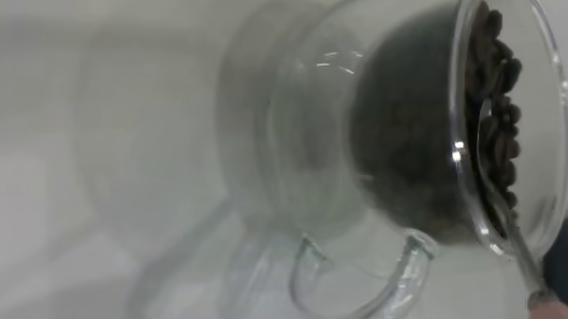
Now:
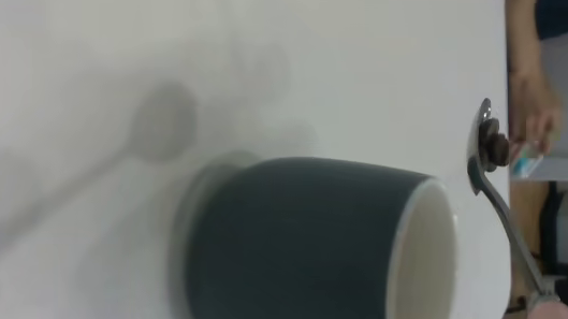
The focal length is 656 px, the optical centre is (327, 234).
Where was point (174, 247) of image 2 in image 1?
[539, 258]
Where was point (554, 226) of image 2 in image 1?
out of view
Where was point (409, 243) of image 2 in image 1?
out of view
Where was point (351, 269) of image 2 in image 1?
out of view
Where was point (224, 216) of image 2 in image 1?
out of view
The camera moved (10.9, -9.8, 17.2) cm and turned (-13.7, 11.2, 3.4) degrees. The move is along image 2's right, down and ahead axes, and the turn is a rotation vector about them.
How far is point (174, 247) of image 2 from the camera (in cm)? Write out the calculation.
Same point in image 1: (539, 258)
Lens distortion: small
Without the rotation = (539, 258) rotated by (13.7, -11.2, -3.4) degrees = (403, 93)
Parallax in x = 403 - 174 = 229 px
Pixels from centre = 403 - 327 = 76 px
Depth = (focal length × move right - pixels from centre × move ahead) / parallax = (656 × 10.9 - 76 × 17.2) / 229 = (7150.4 - 1307.2) / 229 = 5843.2 / 229 = 25.5 cm
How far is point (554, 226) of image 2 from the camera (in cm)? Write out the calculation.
Same point in image 1: out of view, so can't triangulate
Depth ≈ 329.4 cm
